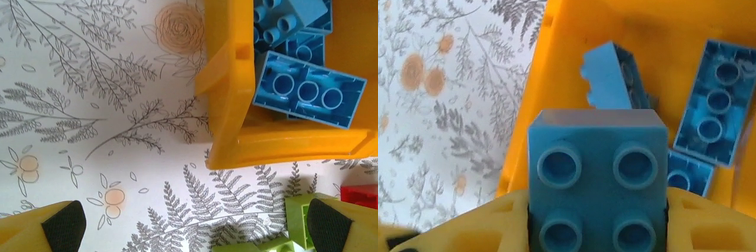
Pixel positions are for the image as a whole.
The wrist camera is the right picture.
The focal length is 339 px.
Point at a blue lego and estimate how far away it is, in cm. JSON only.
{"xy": [597, 174], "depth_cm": 7.5}
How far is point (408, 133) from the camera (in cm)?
34.4
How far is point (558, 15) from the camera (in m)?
0.173
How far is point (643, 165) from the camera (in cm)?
7.5
